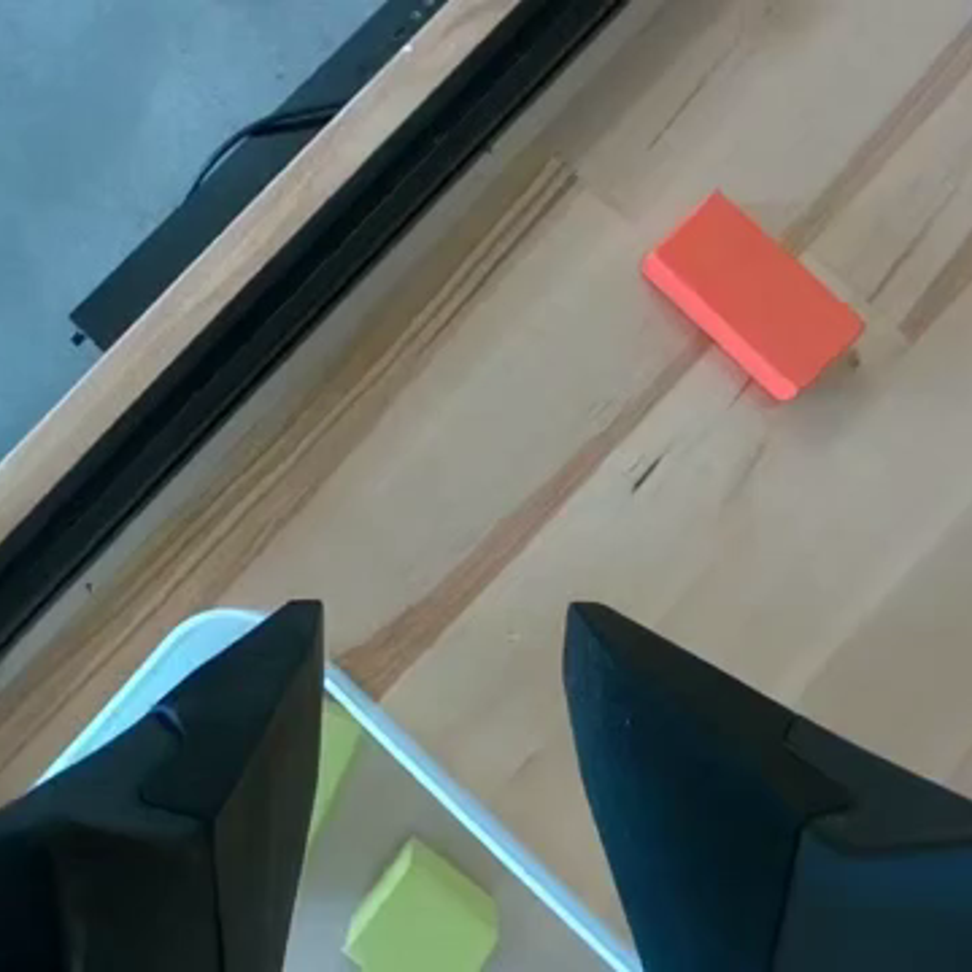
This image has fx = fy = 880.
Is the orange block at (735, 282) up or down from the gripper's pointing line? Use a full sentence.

In the gripper frame, the vertical direction toward the orange block at (735, 282) is up.

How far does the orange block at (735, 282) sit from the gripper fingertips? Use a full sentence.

From the fingertips, the distance to the orange block at (735, 282) comes to 19.7 centimeters.

